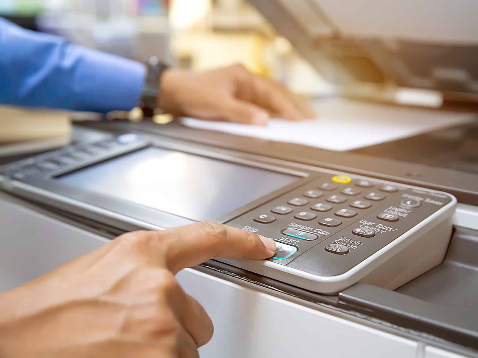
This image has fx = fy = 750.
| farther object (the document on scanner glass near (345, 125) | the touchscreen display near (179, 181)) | document on scanner glass |
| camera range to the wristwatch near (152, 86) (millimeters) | 784 |
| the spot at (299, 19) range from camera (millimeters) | 792 |
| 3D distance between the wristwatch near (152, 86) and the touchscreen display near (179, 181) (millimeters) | 262 |
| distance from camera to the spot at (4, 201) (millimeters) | 580 |
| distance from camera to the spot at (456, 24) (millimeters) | 687 |
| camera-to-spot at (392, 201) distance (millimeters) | 493 |
